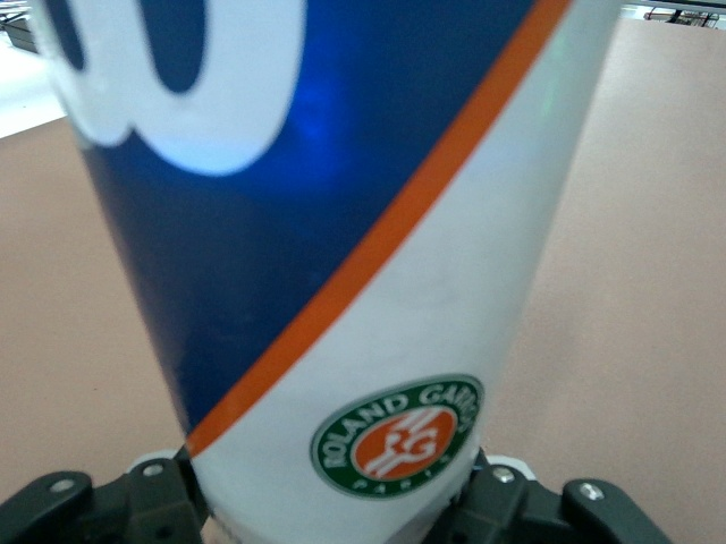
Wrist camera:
Euclidean pixel [415, 408]–pixel [422, 387] (cm)	0.4
pixel [82, 444] depth estimate (cm)	18.9
pixel [211, 509] depth (cm)	10.4
estimated depth of pixel [18, 245] (cm)	29.0
